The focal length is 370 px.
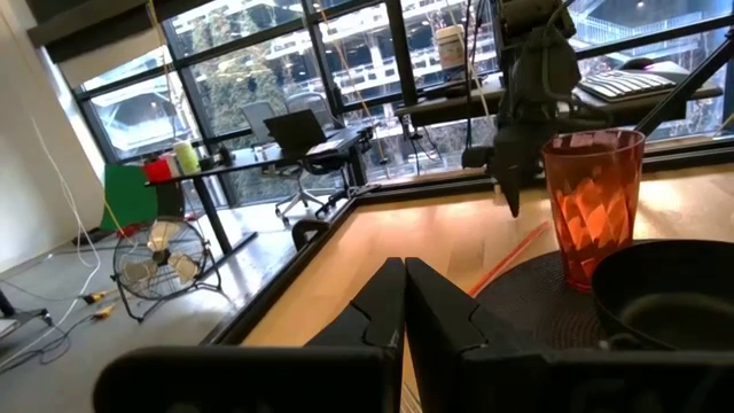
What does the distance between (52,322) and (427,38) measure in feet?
11.908

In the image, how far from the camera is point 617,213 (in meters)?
0.353

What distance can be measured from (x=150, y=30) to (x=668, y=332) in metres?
4.337

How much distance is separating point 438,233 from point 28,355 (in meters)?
3.056

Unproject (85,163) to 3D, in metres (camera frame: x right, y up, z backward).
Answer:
(-3.269, 0.534, -4.209)

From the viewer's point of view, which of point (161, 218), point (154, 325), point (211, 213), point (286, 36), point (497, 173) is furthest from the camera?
point (286, 36)

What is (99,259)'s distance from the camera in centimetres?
383.4

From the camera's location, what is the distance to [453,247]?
1.882 ft

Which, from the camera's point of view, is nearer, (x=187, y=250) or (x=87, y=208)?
(x=187, y=250)

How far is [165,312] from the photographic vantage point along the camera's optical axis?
96.51 inches

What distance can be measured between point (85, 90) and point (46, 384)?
3378mm

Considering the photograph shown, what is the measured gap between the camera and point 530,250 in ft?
1.678

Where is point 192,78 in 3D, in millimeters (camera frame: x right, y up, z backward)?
(-1807, 1332, -3732)

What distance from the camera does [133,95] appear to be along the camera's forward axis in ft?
12.920

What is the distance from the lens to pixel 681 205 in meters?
0.523

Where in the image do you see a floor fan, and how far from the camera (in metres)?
[161, 255], 2.465 metres

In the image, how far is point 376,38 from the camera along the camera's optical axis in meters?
3.192

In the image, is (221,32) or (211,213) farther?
(221,32)
